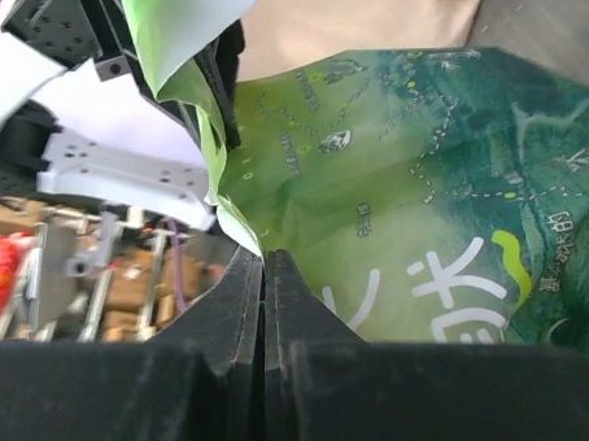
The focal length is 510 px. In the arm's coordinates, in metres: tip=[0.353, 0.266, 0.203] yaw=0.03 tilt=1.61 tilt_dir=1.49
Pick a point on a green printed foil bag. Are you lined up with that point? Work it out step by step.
Green printed foil bag: pixel (457, 196)
Going straight down, the gripper lands at: (343, 271)
Offset right in the image ~ 0.023 m
Offset up in the image ~ 0.023 m
Image right, in the arm's axes = (cos(yaw), sin(yaw)) = (cos(0.03), sin(0.03)) = (1.000, 0.030)
Image up, in the arm's axes = (-sin(yaw), cos(yaw)) = (-0.030, 1.000)
Move = offset right * image right + offset up * image up = 0.023 * (1.000, 0.030) + 0.023 * (-0.030, 1.000) = (0.022, 0.024) m
Target = tip + move = (0.353, 0.266) + (0.022, 0.024) = (0.375, 0.290) m
Length of the move = sqrt(0.022**2 + 0.024**2) = 0.033 m
Lined up (within 0.02 m)? 0.033 >= 0.02, so no
